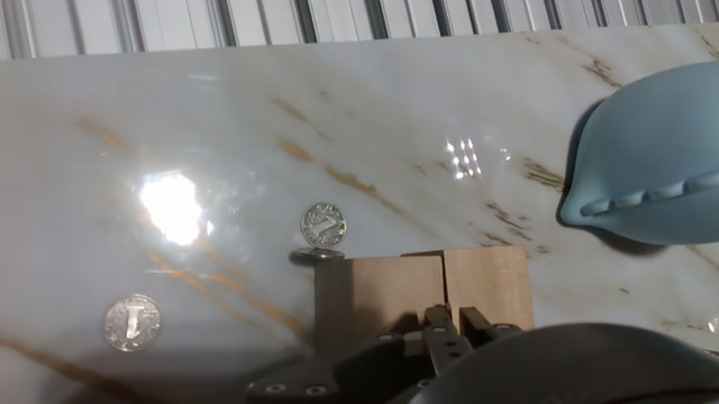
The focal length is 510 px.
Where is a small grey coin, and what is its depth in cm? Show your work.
Position in the image: (130, 329)
Endpoints: (120, 300), (144, 348)
Span in the image = sqrt((144 - 120)^2 + (348 - 300)^2) = 54 px
Actual span: about 2.4 cm
Depth = focal length * actual span / span in the image = 510 * 2.4 / 54 = 22.7 cm
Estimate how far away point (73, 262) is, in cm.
22.4
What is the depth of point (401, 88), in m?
0.300
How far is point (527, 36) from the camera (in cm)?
34.2
